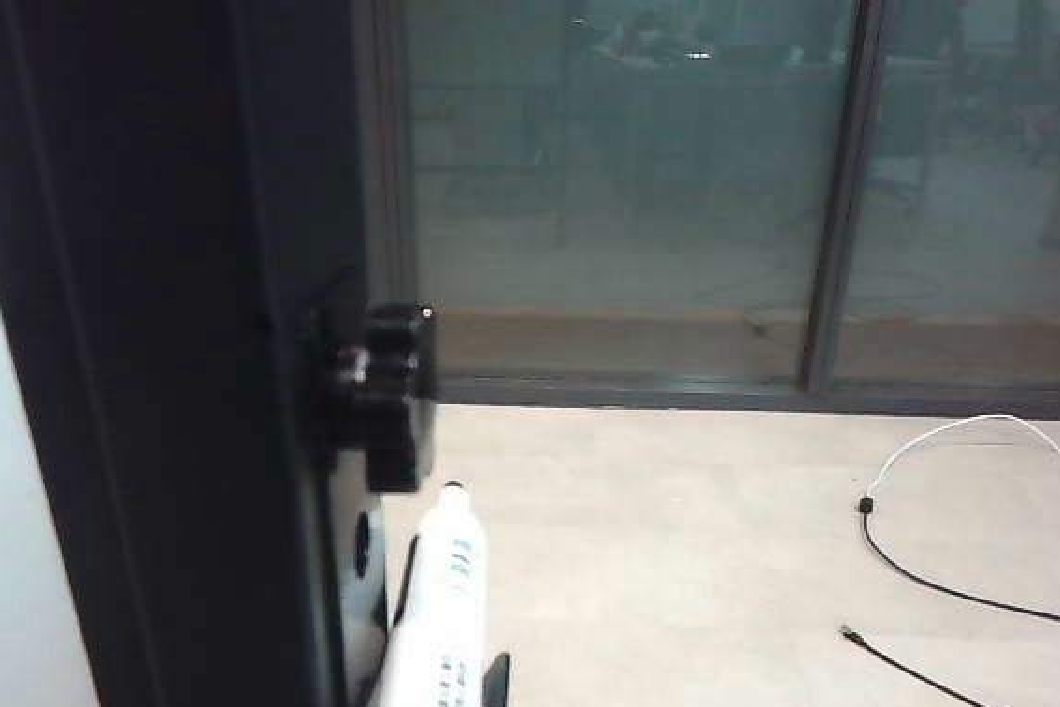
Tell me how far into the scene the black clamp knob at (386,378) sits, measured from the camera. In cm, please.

About 9.0 centimetres

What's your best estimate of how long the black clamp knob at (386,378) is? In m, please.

About 0.021 metres

